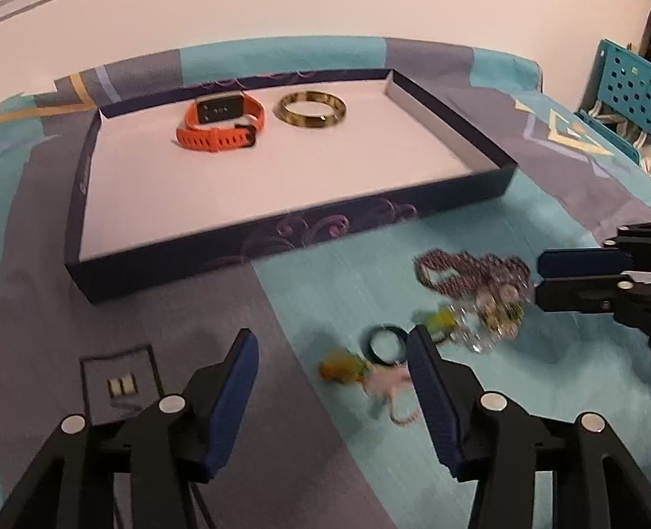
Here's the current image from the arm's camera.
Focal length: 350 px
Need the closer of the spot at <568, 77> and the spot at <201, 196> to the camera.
Weighing the spot at <568, 77> against the spot at <201, 196> for camera distance, the nearer is the spot at <201, 196>.
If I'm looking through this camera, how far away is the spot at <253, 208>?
The depth of the spot at <253, 208> is 215 mm.
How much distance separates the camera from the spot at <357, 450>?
The image puts the spot at <357, 450> at a depth of 132 mm.
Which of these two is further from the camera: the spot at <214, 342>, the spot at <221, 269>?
In this photo, of the spot at <214, 342> and the spot at <221, 269>, the more distant one is the spot at <221, 269>.
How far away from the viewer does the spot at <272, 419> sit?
The spot at <272, 419> has a depth from the camera of 138 mm.
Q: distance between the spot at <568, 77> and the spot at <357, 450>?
A string stretched from the spot at <568, 77> to the spot at <357, 450> would measure 887 mm.
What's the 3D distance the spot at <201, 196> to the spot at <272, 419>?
A straight line from the spot at <201, 196> to the spot at <272, 419> would be 147 mm long.
